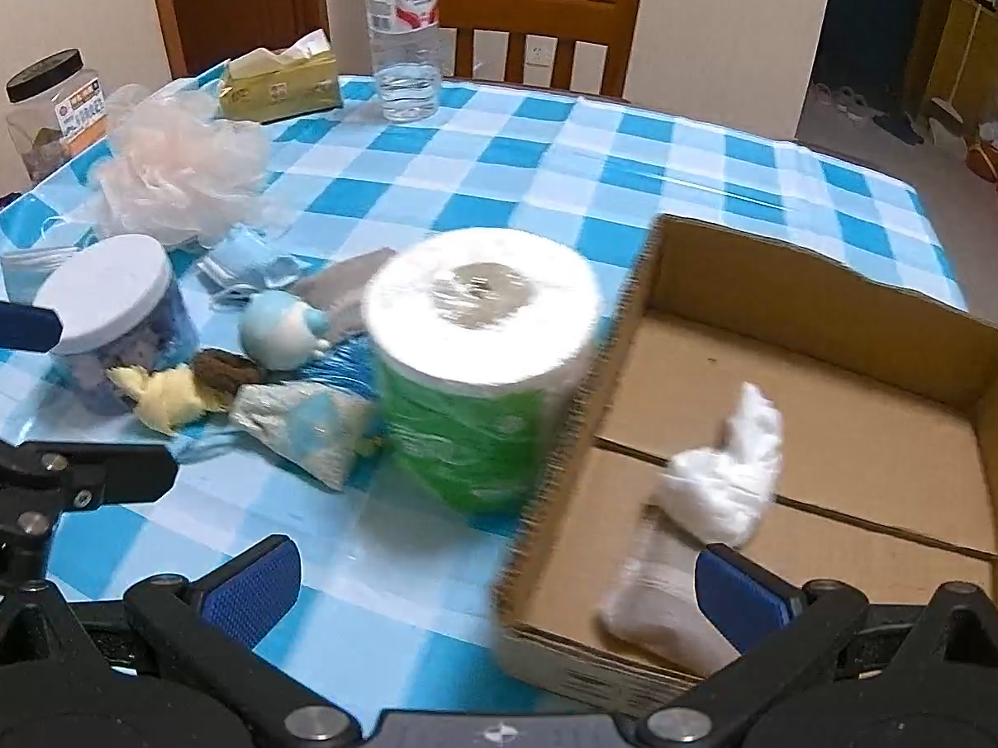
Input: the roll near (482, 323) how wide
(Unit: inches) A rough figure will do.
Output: 4 inches.
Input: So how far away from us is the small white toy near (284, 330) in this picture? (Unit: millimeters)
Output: 329 millimeters.
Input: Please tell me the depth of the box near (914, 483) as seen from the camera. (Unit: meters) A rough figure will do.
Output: 0.29 meters.
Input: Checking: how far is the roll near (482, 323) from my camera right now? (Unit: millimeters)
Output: 243 millimeters.
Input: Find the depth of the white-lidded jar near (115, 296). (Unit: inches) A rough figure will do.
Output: 12 inches.
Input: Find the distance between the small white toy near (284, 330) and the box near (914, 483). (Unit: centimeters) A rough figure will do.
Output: 37 centimeters.
